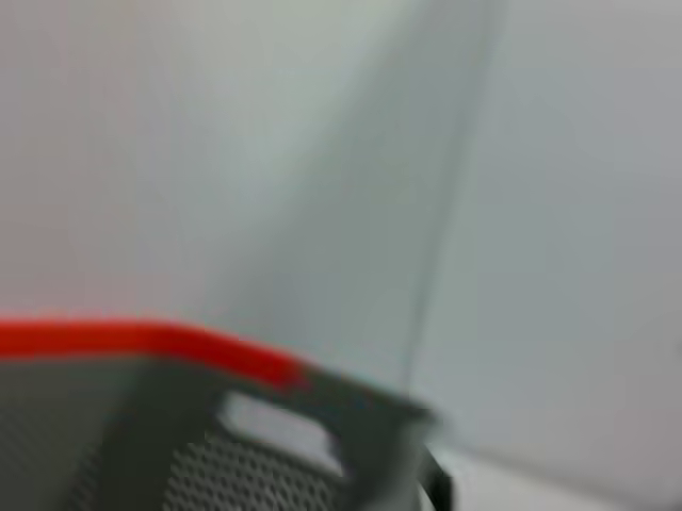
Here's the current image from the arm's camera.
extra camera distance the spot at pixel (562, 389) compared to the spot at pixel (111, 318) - 416 mm
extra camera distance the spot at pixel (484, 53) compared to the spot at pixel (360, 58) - 232 mm
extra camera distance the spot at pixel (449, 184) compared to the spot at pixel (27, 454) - 456 mm
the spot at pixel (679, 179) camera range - 819 mm
